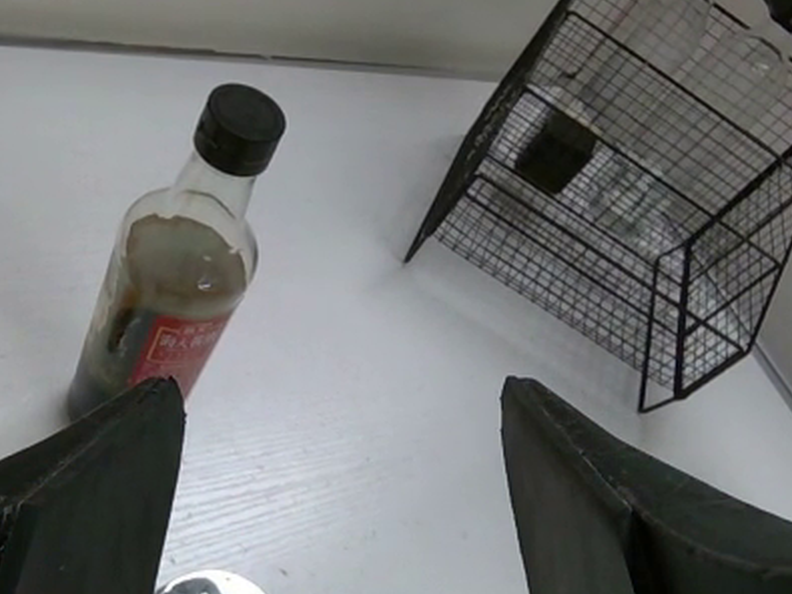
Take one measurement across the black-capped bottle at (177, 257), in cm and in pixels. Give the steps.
Real size ≈ 6.1 cm
Opposite edges: (118, 239), (252, 280)
Size in pixels = √((252 − 118)² + (280 − 239)²) = 140 px
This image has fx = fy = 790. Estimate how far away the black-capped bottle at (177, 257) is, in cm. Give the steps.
Depth = focal length × real size ÷ size in pixels = 790 × 6.1 ÷ 140 = 34.4 cm
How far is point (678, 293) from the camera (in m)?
0.801
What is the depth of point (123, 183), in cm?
57.3
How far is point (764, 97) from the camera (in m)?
0.641
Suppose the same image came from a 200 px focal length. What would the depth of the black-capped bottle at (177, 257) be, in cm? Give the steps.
Depth = focal length × real size ÷ size in pixels = 200 × 6.1 ÷ 140 = 8.7 cm
